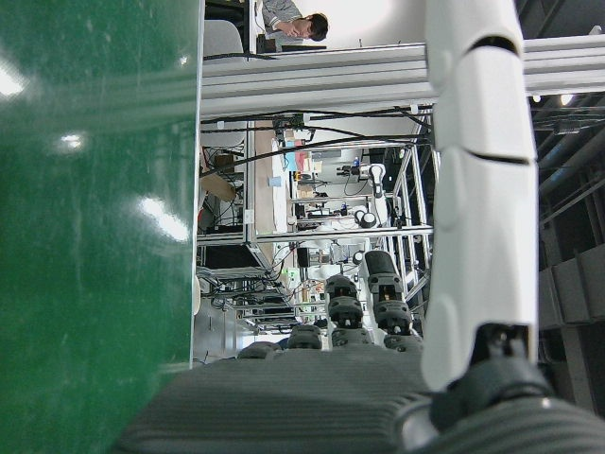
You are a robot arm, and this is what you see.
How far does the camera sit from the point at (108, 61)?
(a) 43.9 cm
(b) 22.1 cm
(b) 22.1 cm
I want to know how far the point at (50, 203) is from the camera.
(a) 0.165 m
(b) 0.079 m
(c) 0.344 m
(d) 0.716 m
(a) 0.165 m
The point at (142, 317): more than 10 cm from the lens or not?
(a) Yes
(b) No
(a) Yes
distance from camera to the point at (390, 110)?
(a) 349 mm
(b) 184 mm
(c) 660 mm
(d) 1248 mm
(c) 660 mm
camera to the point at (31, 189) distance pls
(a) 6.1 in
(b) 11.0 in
(a) 6.1 in
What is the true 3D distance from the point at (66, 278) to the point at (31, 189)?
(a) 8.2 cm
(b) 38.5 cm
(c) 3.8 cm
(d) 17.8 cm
(c) 3.8 cm
